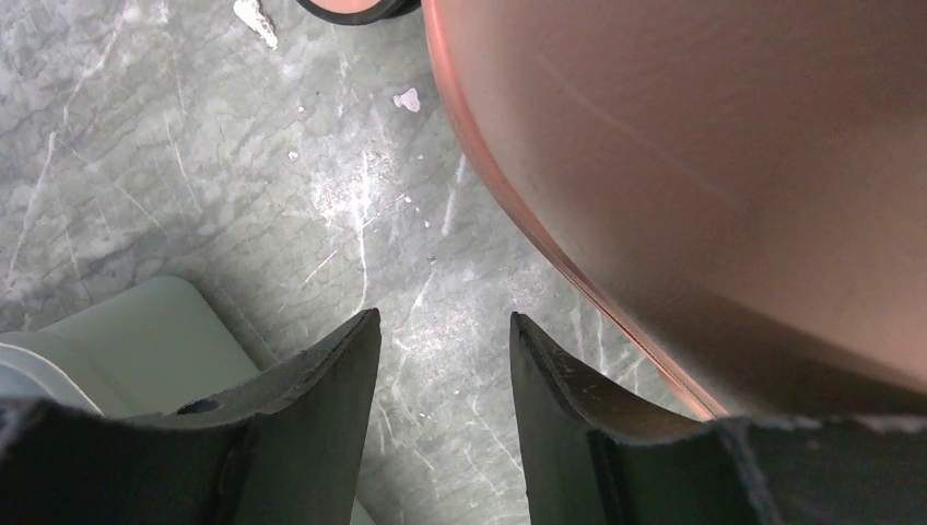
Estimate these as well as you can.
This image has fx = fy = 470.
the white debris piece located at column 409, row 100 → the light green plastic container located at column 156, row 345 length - 0.158 meters
